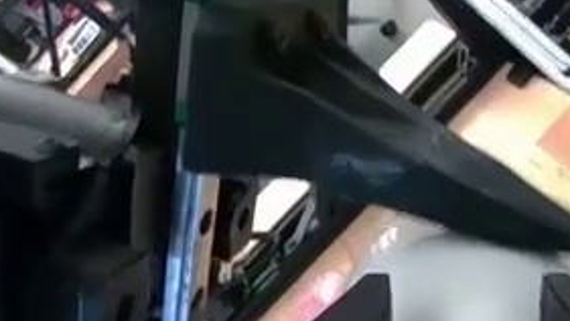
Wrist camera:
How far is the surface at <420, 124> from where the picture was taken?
The camera is 0.130 meters from the surface at <420, 124>.
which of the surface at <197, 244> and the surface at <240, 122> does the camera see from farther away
It would be the surface at <197, 244>.
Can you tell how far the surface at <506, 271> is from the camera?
0.112 meters from the camera.
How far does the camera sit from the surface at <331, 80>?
The depth is 0.134 meters.
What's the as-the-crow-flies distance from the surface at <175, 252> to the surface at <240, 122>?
They're about 0.045 meters apart.
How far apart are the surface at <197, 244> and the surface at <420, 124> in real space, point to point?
Around 0.059 meters.
